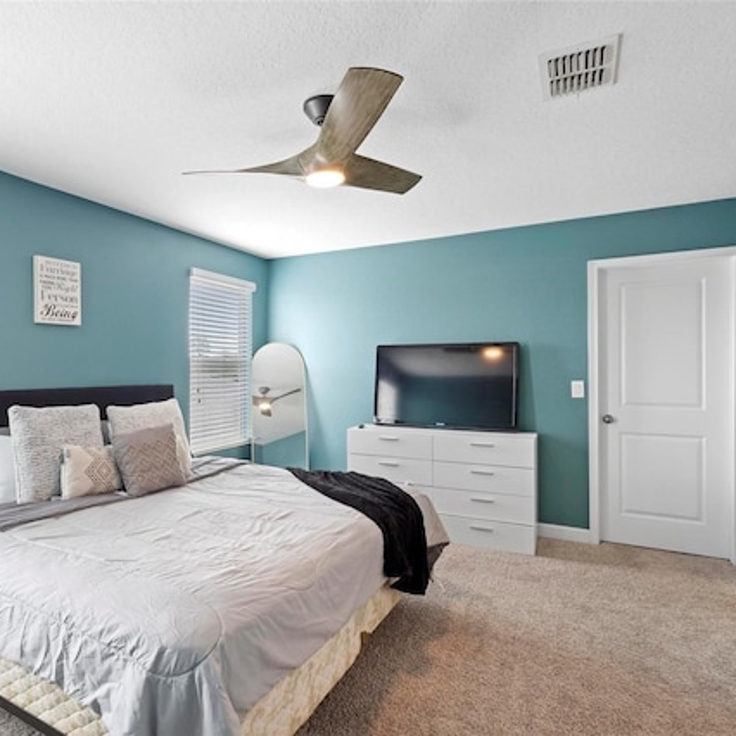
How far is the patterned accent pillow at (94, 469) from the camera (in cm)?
270.1
